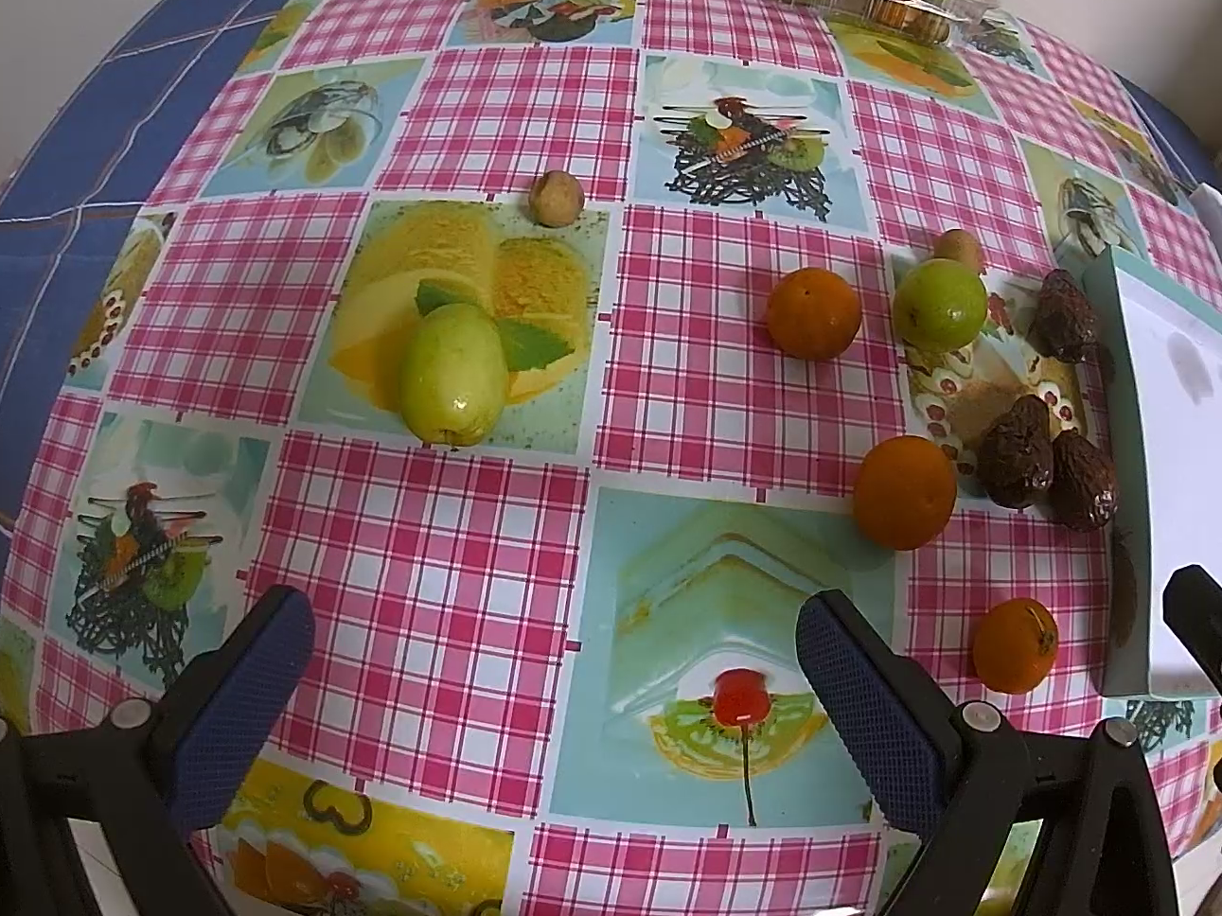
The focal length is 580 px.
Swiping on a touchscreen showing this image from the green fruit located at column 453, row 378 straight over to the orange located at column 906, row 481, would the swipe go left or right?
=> Right
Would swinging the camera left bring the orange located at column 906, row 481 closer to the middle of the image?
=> No
